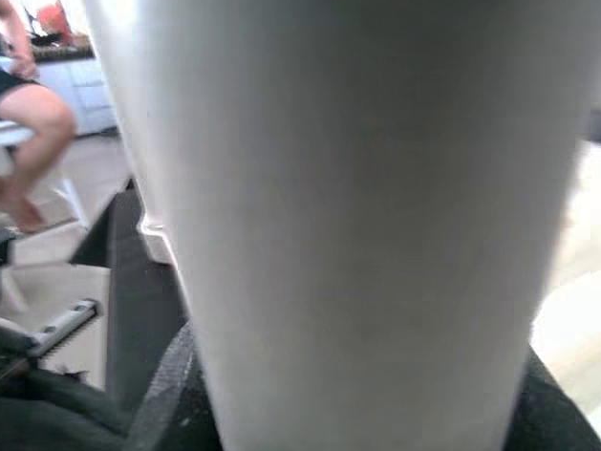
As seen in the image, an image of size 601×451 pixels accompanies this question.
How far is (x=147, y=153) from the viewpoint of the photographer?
0.052 metres

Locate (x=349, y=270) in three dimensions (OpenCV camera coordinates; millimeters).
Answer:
(6, 6, 50)

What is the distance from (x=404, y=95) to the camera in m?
0.042

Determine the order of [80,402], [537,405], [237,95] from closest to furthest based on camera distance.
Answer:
[237,95] → [537,405] → [80,402]

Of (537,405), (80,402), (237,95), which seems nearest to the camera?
(237,95)

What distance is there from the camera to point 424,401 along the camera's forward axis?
0.059 m

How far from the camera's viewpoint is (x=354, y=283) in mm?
51

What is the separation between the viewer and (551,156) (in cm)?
4.7

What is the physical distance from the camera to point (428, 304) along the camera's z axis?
0.052 metres

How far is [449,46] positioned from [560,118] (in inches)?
0.66

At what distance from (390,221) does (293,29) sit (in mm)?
24

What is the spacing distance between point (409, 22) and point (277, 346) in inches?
1.75

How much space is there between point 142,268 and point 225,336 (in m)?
0.371

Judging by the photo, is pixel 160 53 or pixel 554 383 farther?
pixel 554 383

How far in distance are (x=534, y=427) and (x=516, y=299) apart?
0.024 m

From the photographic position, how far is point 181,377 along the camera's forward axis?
2.59 inches

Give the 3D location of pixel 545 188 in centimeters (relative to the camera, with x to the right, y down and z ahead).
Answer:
(3.1, -0.5, 4.8)

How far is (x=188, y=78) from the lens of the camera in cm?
4.4

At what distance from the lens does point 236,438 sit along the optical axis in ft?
0.214

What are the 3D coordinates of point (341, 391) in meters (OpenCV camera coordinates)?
(0.006, 0.025, 0.059)

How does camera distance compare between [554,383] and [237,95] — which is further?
[554,383]

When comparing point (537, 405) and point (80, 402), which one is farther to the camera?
point (80, 402)
